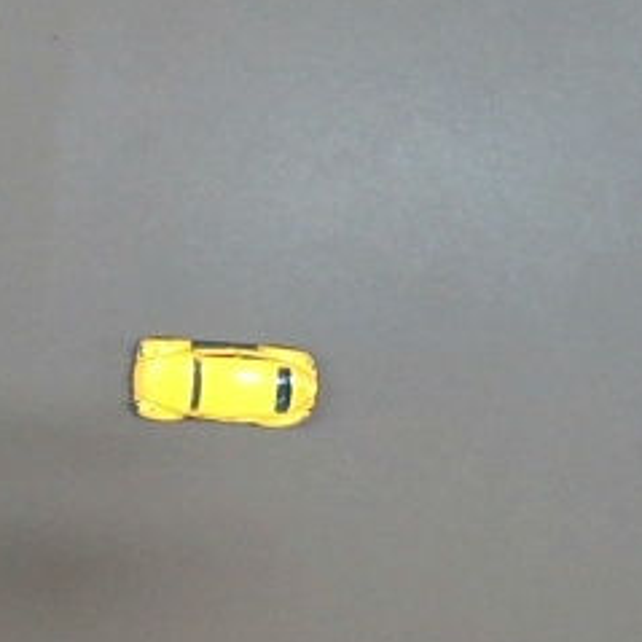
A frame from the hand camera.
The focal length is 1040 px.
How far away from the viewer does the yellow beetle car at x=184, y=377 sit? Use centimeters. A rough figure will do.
58 cm

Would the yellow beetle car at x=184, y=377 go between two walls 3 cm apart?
No

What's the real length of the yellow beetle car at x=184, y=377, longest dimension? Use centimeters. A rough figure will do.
10 cm

